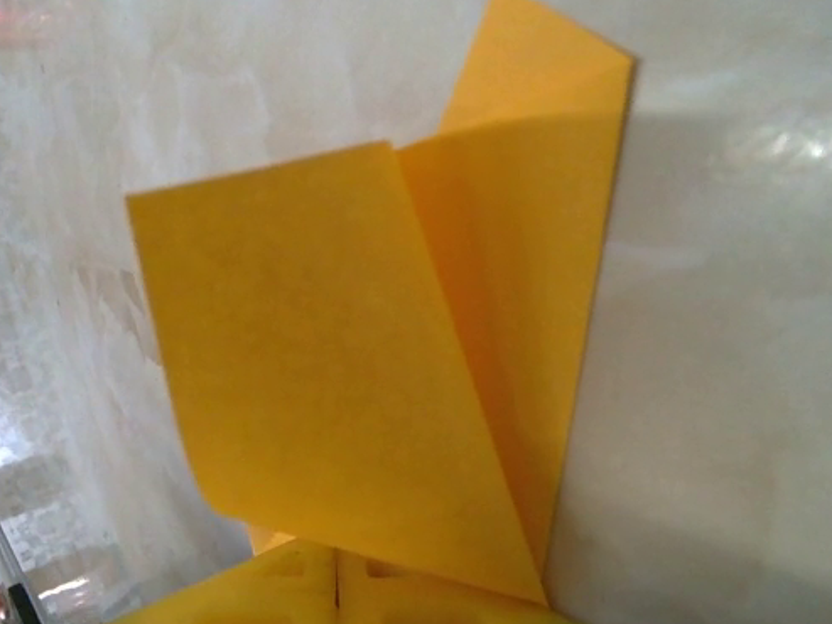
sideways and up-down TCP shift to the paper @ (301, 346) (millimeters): 4 left, 41 up
